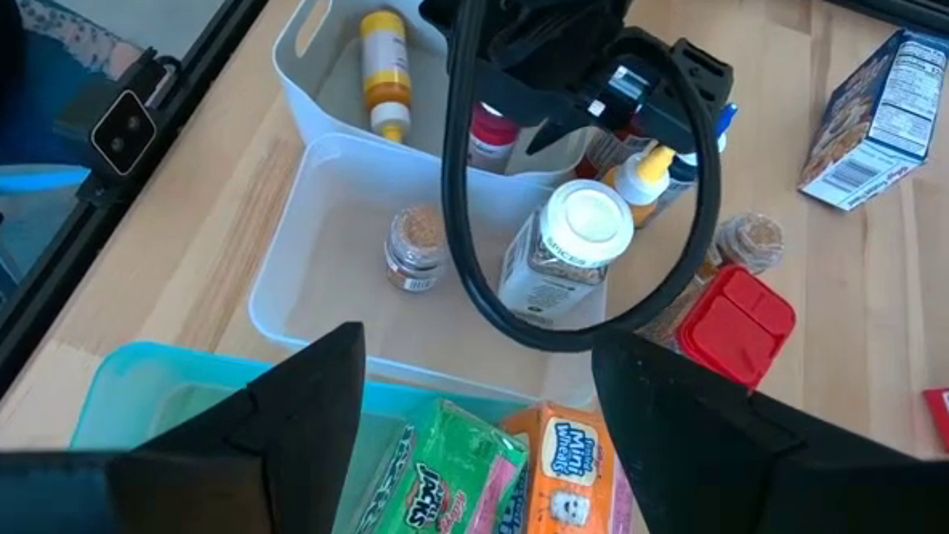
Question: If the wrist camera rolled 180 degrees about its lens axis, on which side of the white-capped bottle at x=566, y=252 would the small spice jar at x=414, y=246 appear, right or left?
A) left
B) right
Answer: B

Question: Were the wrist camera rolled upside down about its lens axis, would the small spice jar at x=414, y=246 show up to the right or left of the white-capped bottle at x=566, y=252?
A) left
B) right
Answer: B

